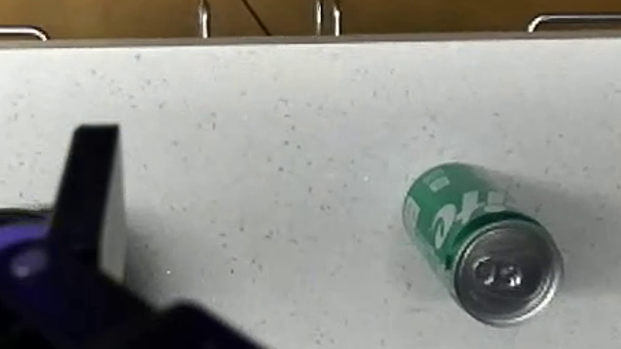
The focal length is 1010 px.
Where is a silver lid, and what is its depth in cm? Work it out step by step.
Position in the image: (507, 264)
Edges: (462, 303), (553, 242)
Size in the image = sqrt((553 - 462)^2 + (303 - 242)^2) = 110 px
Real size ≈ 5.5 cm
Distance from the camera = focal length * real size / size in the image = 1010 * 5.5 / 110 = 50.5 cm
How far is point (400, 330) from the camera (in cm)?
60.2
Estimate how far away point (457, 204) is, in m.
0.52
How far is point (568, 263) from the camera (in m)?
0.60
